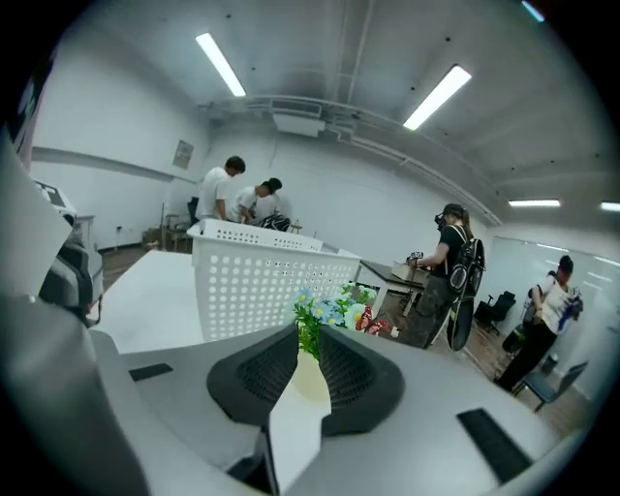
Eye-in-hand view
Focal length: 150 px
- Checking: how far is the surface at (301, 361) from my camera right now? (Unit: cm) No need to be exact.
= 27
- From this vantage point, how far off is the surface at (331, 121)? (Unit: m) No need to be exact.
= 2.07
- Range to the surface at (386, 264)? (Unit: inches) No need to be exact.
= 120
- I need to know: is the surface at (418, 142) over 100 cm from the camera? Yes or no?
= Yes.
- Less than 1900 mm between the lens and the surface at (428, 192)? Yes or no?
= No.
